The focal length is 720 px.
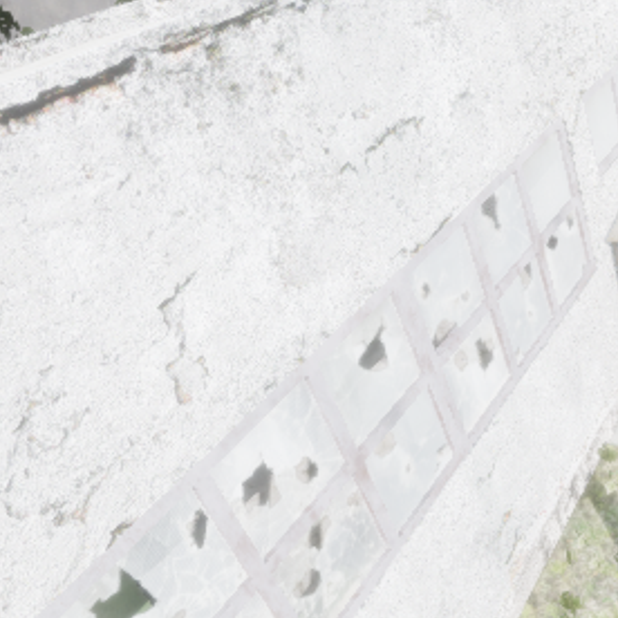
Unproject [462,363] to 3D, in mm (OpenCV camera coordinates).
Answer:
(3110, 1088, 14110)

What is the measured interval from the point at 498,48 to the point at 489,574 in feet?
20.6

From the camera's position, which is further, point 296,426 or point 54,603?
point 296,426

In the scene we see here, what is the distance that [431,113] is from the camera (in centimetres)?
717

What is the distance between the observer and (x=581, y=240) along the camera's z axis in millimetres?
9974

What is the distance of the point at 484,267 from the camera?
8.12 m

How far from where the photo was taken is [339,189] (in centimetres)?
637

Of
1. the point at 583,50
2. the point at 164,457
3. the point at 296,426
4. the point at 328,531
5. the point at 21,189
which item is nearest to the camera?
the point at 21,189

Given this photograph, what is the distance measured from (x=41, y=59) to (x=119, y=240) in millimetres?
20013

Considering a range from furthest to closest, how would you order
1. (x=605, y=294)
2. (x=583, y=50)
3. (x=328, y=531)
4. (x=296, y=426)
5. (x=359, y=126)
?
(x=296, y=426) → (x=328, y=531) → (x=605, y=294) → (x=583, y=50) → (x=359, y=126)

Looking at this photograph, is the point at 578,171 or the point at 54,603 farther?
the point at 578,171

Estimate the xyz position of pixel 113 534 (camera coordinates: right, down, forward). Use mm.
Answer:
(-1227, 1472, 5211)

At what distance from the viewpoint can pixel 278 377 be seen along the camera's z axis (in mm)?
6074

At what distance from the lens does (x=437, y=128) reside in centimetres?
727

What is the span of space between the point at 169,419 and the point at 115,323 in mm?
814

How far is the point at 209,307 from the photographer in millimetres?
5566

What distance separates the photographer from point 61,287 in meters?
4.83

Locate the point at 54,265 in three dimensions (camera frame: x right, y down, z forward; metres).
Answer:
(-1.49, -0.28, 4.79)

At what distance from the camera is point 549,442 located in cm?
945

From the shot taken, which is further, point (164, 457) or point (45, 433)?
point (164, 457)

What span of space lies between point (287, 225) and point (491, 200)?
484 inches

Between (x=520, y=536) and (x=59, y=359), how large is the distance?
21.4 ft

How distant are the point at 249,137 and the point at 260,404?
6.93ft
